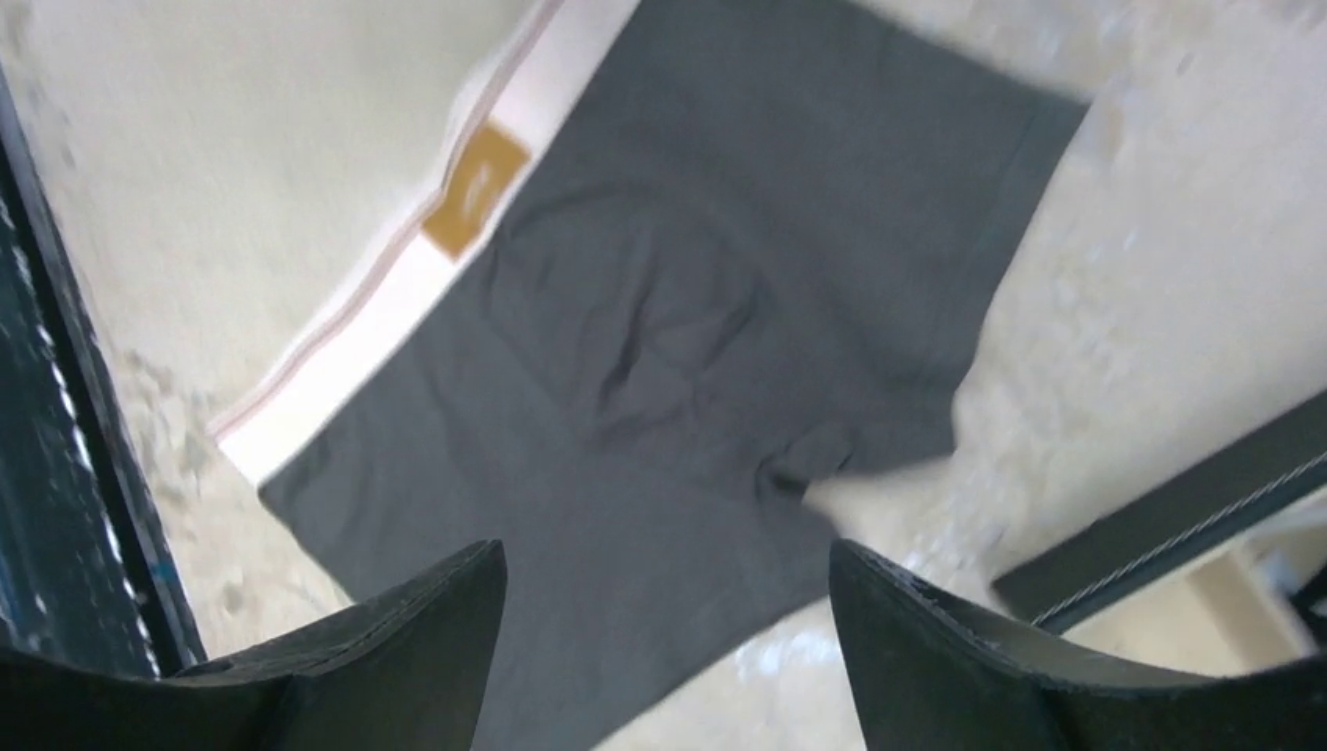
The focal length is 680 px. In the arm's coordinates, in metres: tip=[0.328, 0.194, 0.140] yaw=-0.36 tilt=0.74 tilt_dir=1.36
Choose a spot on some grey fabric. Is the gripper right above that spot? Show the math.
Grey fabric: pixel (694, 348)
Spot straight below the gripper: (710, 471)
Error right in the image ~ -0.007 m
Error up in the image ~ 0.050 m
Image right, in the arm's axes = (cos(yaw), sin(yaw)) = (cos(-0.36), sin(-0.36)) = (0.936, -0.352)
Image up, in the arm's axes = (-sin(yaw), cos(yaw)) = (0.352, 0.936)
Move = error right * image right + error up * image up = -0.007 * (0.936, -0.352) + 0.050 * (0.352, 0.936) = (0.011, 0.049) m
Target = tip + move = (0.328, 0.194) + (0.011, 0.049) = (0.339, 0.243) m
Length of the move = sqrt(0.011**2 + 0.049**2) = 0.050 m
Lined up (within 0.02 m)? 0.050 >= 0.02, so no
